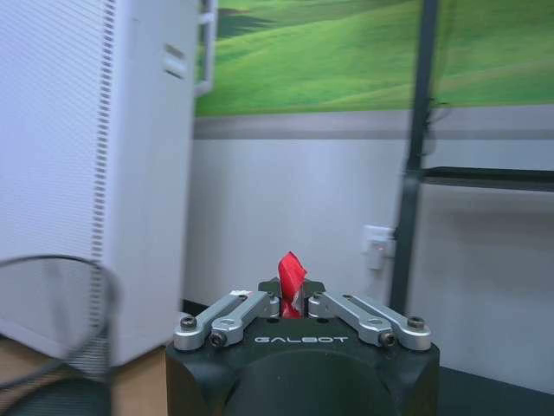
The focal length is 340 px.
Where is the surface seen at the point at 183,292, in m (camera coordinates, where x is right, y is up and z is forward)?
(-0.360, -0.325, 1.360)

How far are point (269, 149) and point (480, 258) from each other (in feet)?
2.339

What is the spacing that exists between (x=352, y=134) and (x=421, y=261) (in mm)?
424

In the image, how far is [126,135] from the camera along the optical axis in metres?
0.793

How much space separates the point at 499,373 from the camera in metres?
0.880

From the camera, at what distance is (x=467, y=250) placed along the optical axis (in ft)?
2.978

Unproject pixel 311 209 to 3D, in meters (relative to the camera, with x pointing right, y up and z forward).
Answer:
(0.125, 0.007, 1.108)

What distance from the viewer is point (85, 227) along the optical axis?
789 mm

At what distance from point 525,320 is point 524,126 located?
492 millimetres

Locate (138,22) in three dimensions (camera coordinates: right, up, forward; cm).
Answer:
(-31.5, 44.3, 78.5)

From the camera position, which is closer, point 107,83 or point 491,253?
point 107,83

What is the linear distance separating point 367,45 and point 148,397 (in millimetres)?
1136

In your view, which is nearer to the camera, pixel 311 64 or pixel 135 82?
pixel 135 82

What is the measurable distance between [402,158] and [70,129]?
0.875m

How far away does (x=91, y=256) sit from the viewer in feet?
2.549

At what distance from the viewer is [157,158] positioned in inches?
35.10

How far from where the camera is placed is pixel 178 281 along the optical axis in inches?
39.99

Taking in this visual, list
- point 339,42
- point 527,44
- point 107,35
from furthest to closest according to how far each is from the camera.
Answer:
point 339,42 > point 527,44 > point 107,35

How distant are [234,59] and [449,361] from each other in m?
1.189

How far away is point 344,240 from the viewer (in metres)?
1.061

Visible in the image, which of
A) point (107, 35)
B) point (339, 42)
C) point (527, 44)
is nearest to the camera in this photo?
point (107, 35)

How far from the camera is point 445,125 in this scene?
926mm
